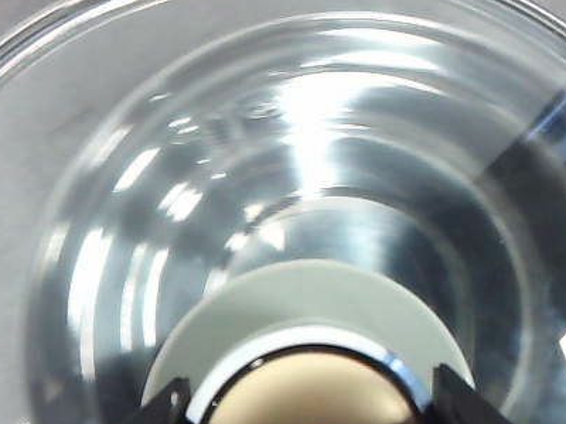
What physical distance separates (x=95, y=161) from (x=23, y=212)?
158mm

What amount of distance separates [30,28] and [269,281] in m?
0.10

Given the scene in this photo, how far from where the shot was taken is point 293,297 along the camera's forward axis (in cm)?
12.1

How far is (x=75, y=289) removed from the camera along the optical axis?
0.868 feet

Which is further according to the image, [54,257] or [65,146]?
[65,146]

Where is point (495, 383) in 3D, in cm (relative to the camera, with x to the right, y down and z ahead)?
(10.5, 8.5, 31.1)

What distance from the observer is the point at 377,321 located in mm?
119

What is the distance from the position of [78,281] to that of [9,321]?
0.465 feet

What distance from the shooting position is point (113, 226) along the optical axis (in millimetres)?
270

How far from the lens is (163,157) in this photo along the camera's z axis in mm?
262

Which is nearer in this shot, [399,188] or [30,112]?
[399,188]

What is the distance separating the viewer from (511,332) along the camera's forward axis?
309mm

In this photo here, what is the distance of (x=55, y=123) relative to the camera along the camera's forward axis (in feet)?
1.23

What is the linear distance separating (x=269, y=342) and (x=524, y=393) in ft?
0.76

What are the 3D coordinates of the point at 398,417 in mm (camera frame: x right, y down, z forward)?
(18, 33, 100)

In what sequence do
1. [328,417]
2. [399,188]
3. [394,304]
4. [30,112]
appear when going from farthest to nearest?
[30,112] > [399,188] > [394,304] > [328,417]

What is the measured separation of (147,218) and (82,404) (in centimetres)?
8.0

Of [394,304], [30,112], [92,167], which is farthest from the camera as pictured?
[30,112]

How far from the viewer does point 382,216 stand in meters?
0.34

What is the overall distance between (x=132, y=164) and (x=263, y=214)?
3.52 inches

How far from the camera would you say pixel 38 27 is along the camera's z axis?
174 mm

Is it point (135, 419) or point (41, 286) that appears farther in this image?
point (41, 286)

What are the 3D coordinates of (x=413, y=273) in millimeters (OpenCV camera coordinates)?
(69, 33, 336)
